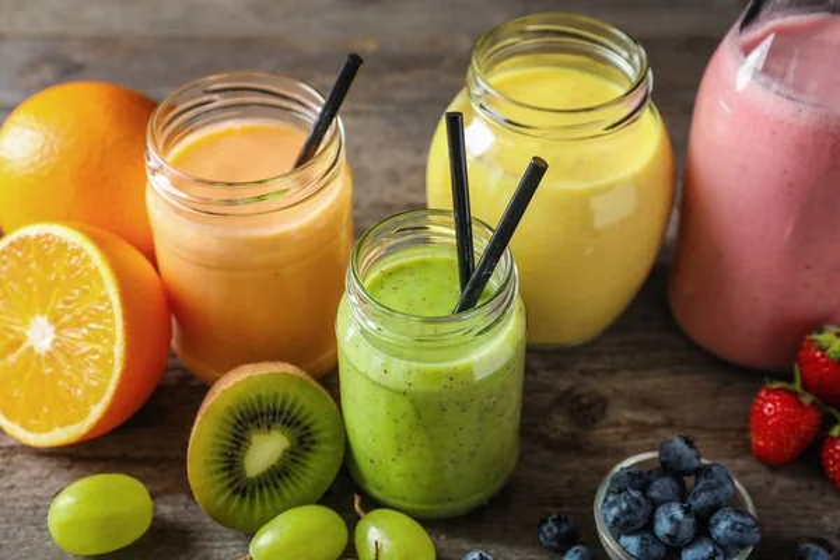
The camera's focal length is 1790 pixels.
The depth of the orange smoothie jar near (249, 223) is 0.60 metres.
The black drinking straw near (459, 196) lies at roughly 0.56 metres from the camera.
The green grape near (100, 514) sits 0.58 metres from the camera.
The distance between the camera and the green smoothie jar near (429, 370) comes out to 0.56 metres.
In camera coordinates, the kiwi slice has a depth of 0.59 metres.
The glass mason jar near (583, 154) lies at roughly 0.60 metres from the camera.
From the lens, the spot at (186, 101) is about 0.62 metres away.
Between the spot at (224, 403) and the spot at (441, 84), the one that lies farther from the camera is the spot at (441, 84).
